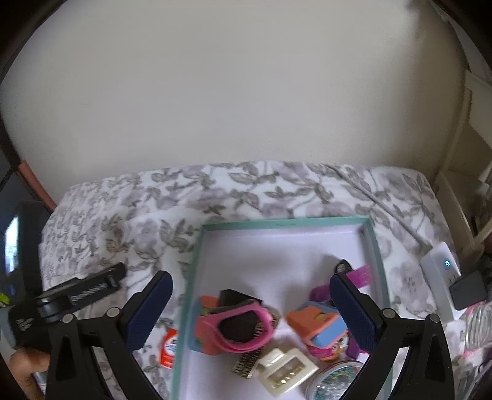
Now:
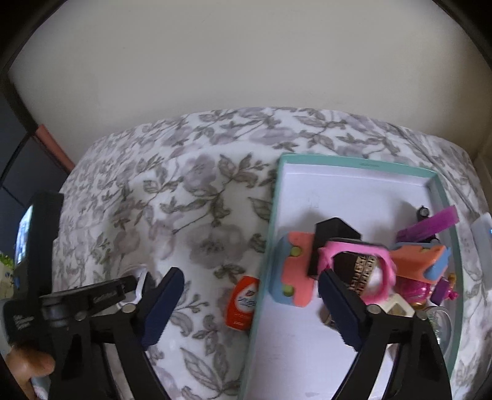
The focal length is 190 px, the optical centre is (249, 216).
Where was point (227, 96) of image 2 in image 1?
[174, 154]
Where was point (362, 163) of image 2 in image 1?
[278, 224]
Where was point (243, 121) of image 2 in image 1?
[185, 182]
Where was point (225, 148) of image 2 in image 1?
[165, 213]
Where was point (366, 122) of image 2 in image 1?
[300, 169]
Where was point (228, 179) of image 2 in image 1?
[165, 244]
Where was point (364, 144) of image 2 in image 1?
[293, 196]
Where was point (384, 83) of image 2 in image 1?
[320, 123]
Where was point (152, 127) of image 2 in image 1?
[115, 182]
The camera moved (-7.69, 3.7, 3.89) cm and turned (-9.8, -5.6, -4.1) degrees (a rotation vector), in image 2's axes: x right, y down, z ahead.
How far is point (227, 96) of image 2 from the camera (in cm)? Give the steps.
Same point in image 1: (174, 154)
Lens distortion: too large to triangulate
Estimated depth ≈ 34.9 cm
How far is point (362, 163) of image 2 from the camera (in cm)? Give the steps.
Same point in image 1: (278, 224)
Lens distortion: too large to triangulate
Estimated depth ≈ 19.4 cm
